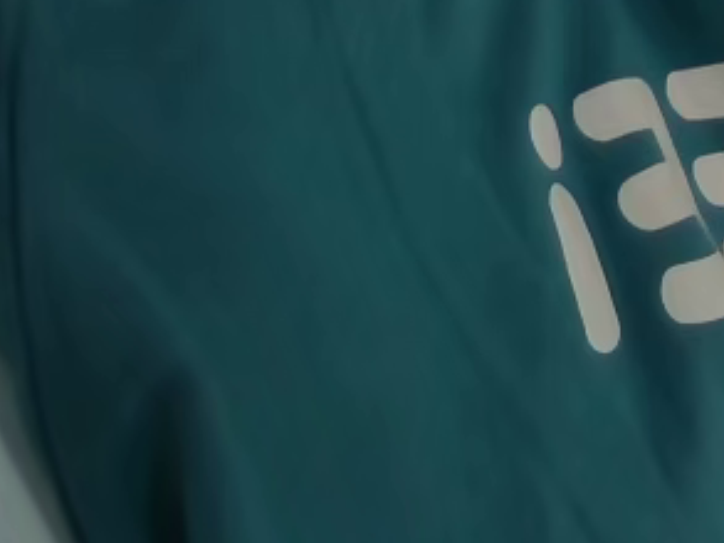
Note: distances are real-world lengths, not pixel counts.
Going straight from the point at column 179, row 406 to the point at column 406, row 447 covers 5 cm.
Taking depth into account, the point at column 238, row 277 and the point at column 147, row 401 are 3 cm apart.
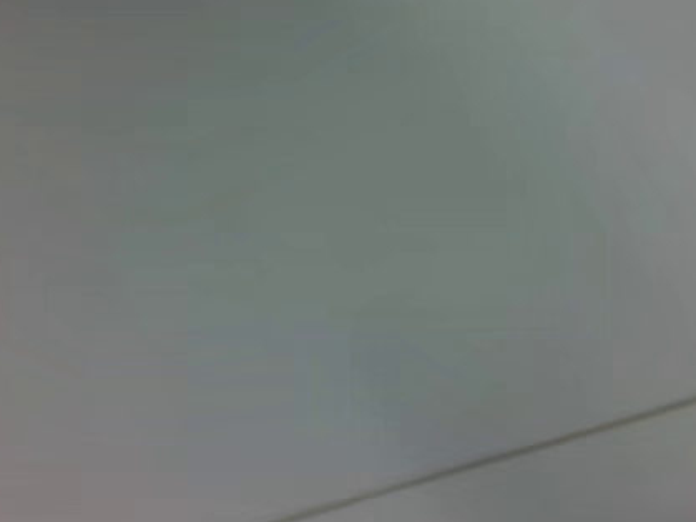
Going straight from the point at column 333, row 85 to the point at column 507, row 95 covers 10 cm.
Taking depth into account, the point at column 622, row 434 and the point at column 233, row 369 are 14 cm apart.
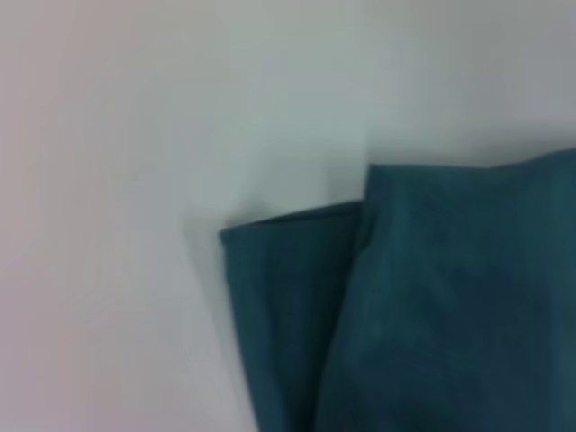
Going straight from the point at column 275, row 103 to the point at column 174, row 114 covers 4 cm.
Taking depth into account, the point at column 368, row 50 and the point at column 209, row 78 are 7 cm apart.
